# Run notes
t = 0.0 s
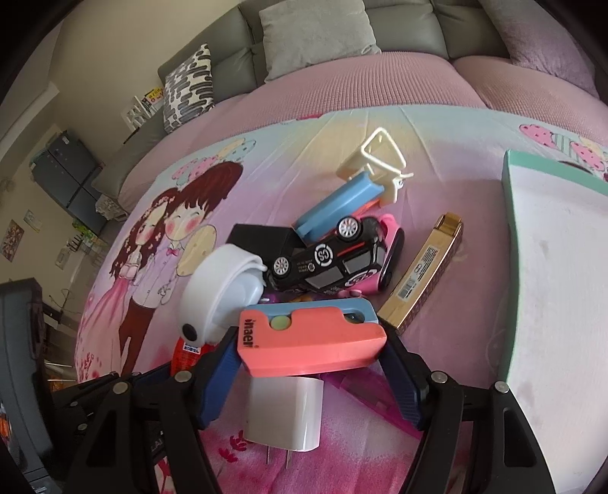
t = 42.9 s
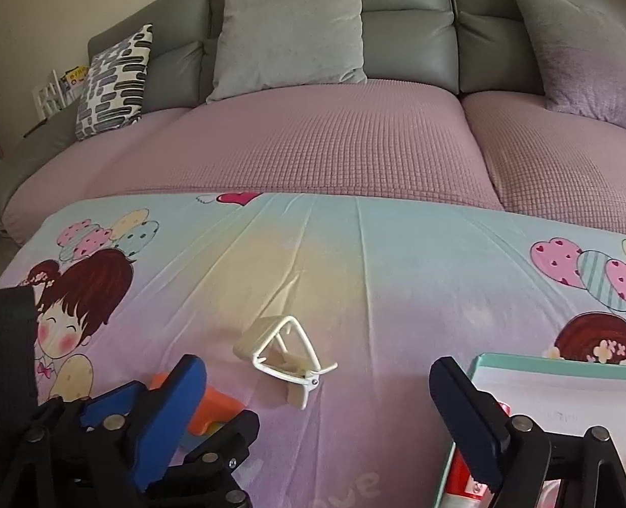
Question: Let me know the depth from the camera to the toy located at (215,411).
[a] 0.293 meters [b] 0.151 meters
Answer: b

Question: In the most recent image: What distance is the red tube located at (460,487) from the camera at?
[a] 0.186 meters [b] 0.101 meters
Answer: b

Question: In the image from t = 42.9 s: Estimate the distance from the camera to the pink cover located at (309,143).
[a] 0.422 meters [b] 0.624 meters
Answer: a

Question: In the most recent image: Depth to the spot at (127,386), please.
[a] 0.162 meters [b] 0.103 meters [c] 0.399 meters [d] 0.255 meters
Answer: a

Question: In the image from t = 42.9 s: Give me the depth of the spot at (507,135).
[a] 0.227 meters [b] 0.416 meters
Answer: b

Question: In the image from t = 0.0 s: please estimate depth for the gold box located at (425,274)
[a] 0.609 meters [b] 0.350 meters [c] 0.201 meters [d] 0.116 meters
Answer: d

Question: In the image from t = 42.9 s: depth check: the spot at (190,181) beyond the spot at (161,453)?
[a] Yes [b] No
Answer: a

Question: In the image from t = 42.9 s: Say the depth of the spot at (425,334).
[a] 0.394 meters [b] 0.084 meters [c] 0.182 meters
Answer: c

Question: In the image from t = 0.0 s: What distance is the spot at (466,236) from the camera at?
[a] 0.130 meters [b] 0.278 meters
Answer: a

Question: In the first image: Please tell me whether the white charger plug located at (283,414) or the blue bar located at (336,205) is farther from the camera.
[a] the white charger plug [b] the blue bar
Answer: b

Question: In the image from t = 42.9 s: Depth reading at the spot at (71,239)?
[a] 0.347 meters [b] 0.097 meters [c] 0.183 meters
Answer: a

